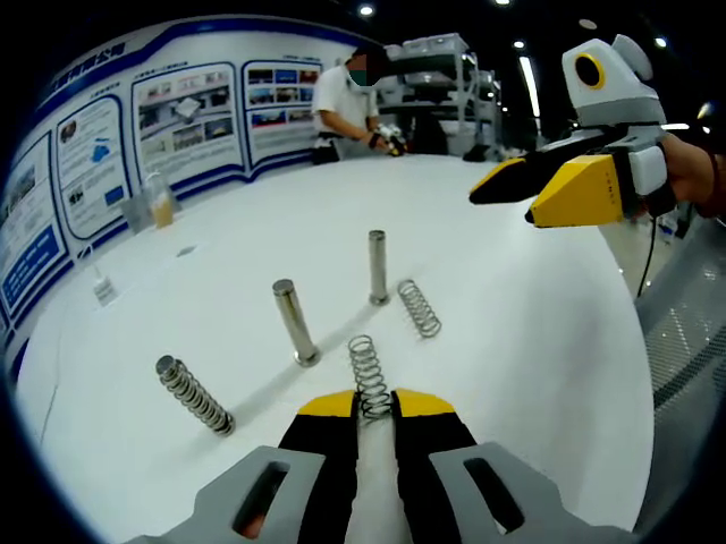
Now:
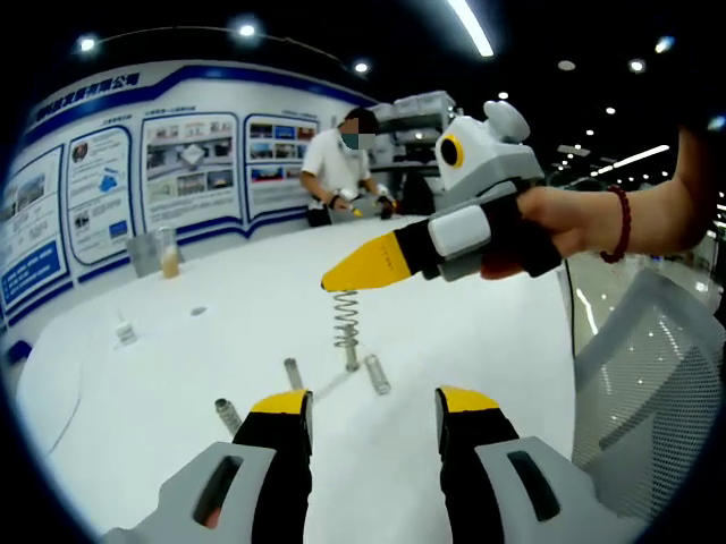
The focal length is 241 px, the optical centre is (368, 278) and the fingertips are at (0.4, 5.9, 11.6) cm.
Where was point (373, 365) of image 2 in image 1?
[411, 295]
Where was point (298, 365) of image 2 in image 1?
[297, 292]
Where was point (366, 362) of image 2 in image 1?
[400, 290]
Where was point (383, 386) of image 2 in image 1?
[430, 325]
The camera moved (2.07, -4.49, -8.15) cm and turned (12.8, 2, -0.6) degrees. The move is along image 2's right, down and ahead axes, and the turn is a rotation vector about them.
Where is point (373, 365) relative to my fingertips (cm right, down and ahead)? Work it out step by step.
Match in image 1: (411, 295)
Lens distortion: small
With the camera's turn undone = (411, 295) rotated by (-12.8, -2, 0.6) degrees = (403, 351)
Parallax in x = 403 - 373 = 30 px
Pixels from centre = 403 - 368 = 35 px
Depth = (focal length * move right - pixels from centre * move ahead) / parallax = (241 * 2.07 - 35 * (-8.15)) / 30 = (498.87 - (-285.25)) / 30 = 784.12 / 30 = 26.1 cm
Right of the camera: about 0.6 cm
Down from the camera: about 9.9 cm
From the fingertips = (right, down, depth) - fingertips = (0.6, 9.9, 26.1) - (0.4, 5.9, 11.6) = (0.2, 4.0, 14.5) cm
If I closed now, would that point be between the fingertips? no
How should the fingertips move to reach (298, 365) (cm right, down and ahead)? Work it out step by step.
Match in image 1: (297, 292)
Lens distortion: too large to triangulate
Depth by eye: about 27.1 cm
Right of the camera: about -8.5 cm
Down from the camera: about 10.6 cm
From the fingertips = (right, down, depth) - fingertips = (-8.5, 10.6, 27.1) - (0.4, 5.9, 11.6) = (-8.9, 4.7, 15.5) cm
If I closed now, would that point be between the fingertips? no
